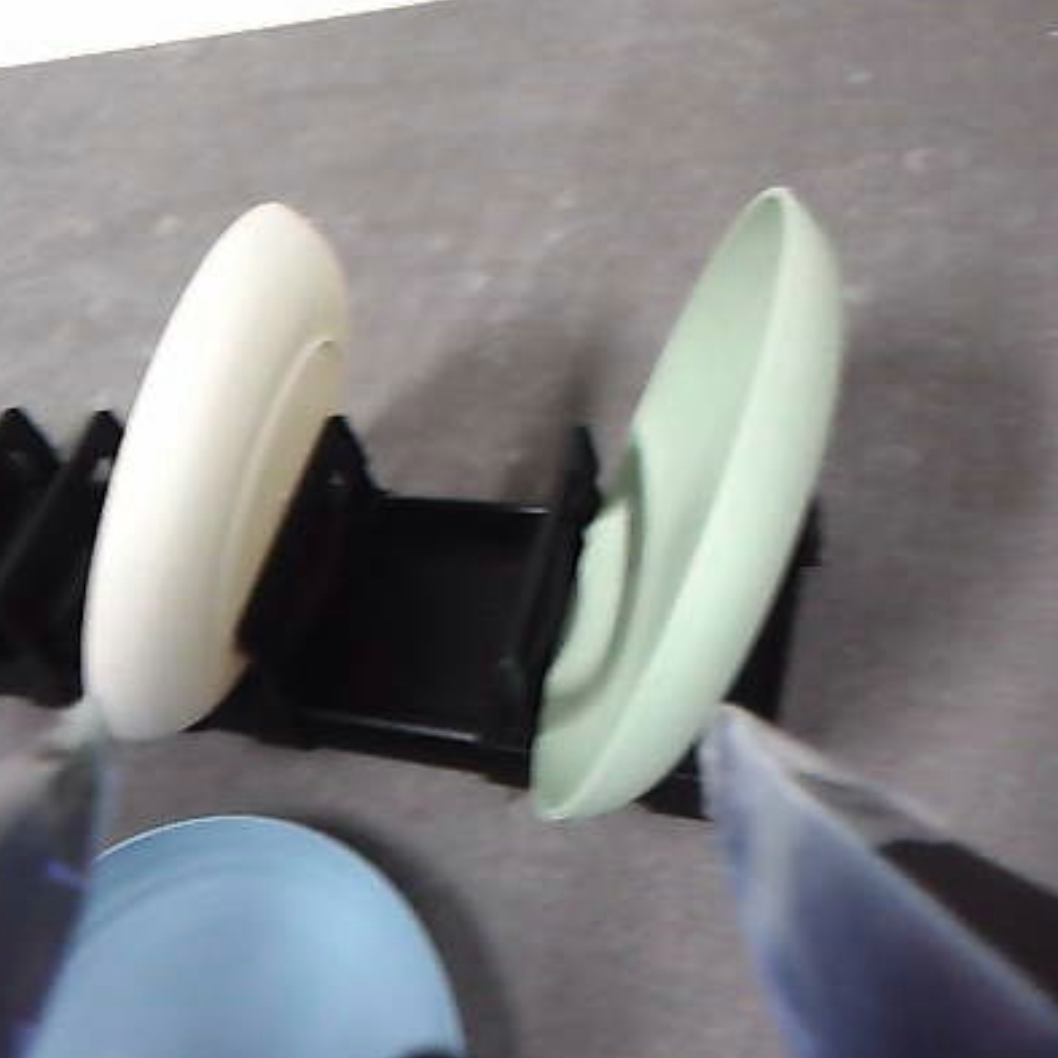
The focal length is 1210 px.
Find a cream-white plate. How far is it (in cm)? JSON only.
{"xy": [218, 500], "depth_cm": 35.6}
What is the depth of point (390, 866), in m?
0.434
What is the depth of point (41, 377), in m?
0.682
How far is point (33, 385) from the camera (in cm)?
68.0
